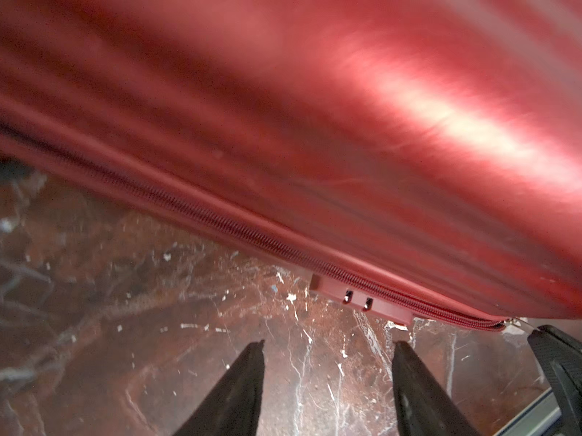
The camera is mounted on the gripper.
Prompt: Suppose a fan blew on the suitcase at (434, 150) from the side that faces away from the centre of the picture. Which way would it get pushed, right or left? Answer in JSON.
Response: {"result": "left"}

Prompt: Which half of the photo should I crop off to keep the thin red zip track at (196, 212), right or left? Answer in JSON.
Response: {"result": "right"}

Prompt: Which direction of camera yaw, left or right, would bring the suitcase at (434, 150) closer to the middle of the image? Answer in JSON.
Response: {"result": "right"}

